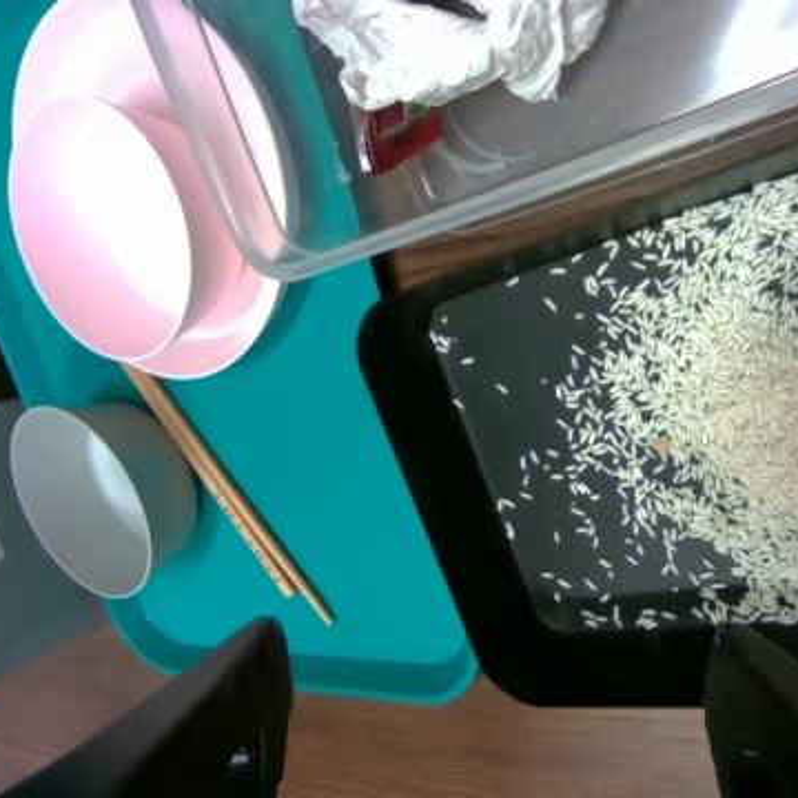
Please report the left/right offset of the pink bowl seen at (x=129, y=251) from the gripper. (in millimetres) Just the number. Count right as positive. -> -198
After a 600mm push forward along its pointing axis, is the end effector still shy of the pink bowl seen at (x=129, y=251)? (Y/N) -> N.
